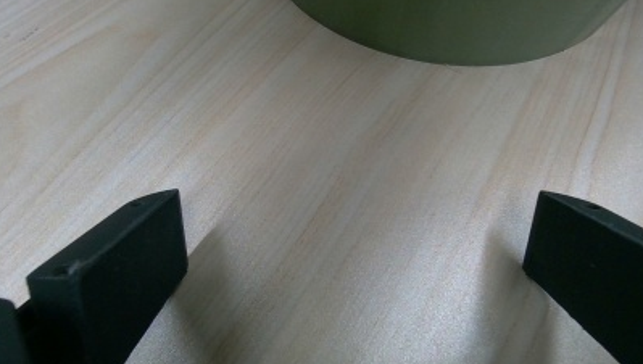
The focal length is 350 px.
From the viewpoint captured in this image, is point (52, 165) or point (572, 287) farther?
point (52, 165)

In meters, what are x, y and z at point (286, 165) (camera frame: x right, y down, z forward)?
(-0.011, -0.005, 0.112)

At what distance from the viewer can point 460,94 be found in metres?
0.124

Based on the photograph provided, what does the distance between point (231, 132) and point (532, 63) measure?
11.4 centimetres

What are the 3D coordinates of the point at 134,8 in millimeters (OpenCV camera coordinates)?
(-78, -73, 145)

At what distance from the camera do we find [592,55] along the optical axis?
132 mm

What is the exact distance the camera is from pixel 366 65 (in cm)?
13.1

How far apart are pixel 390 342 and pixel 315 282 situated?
25 mm

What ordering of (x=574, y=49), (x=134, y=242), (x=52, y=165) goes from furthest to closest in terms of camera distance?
(x=574, y=49) → (x=52, y=165) → (x=134, y=242)

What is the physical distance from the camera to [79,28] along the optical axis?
0.140 m

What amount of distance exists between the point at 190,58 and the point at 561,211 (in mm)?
128

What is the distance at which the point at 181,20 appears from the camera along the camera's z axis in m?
0.142

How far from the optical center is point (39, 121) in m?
0.120

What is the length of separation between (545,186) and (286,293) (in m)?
0.086

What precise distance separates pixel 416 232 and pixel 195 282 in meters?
0.064

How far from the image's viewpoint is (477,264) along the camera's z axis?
9.8 cm

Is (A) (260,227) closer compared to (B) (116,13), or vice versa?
(A) (260,227)

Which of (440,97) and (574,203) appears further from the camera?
(440,97)

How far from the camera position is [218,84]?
12.7cm

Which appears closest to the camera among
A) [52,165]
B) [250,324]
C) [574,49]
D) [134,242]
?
[134,242]

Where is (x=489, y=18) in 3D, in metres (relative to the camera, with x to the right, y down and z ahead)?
(0.053, -0.052, 0.109)

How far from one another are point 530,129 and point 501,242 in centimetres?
4.3

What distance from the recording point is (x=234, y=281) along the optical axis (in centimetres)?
9.6
